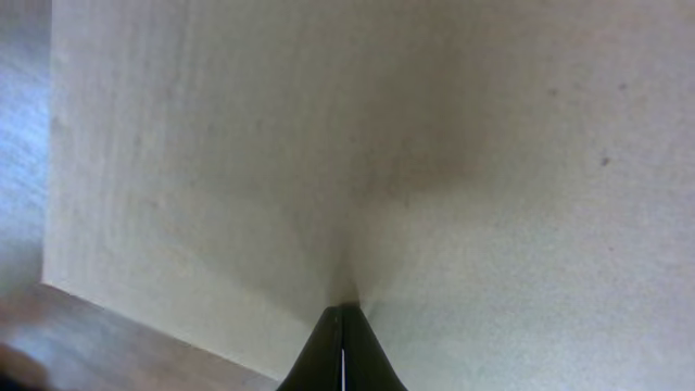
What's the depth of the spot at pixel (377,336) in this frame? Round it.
9 centimeters
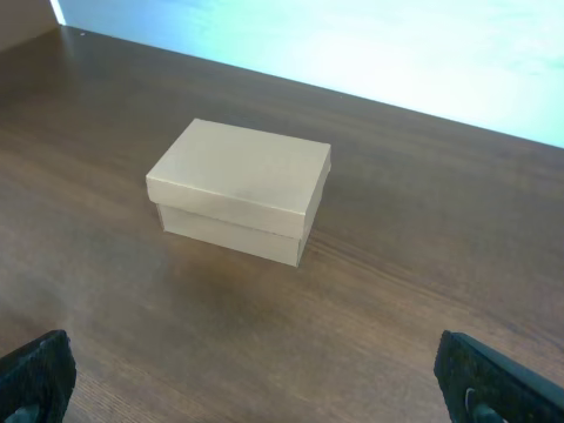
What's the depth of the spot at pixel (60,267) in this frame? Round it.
47 centimeters
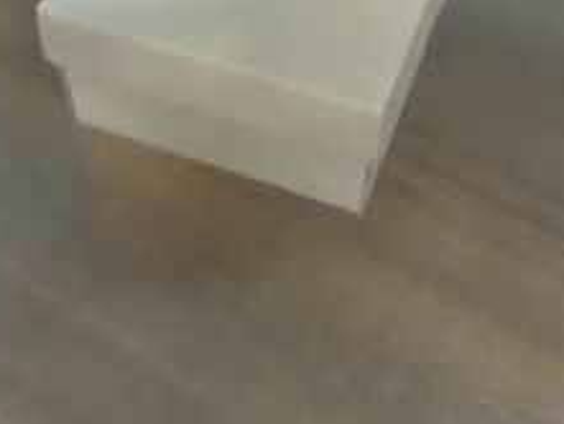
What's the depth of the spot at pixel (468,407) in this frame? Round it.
44 centimeters
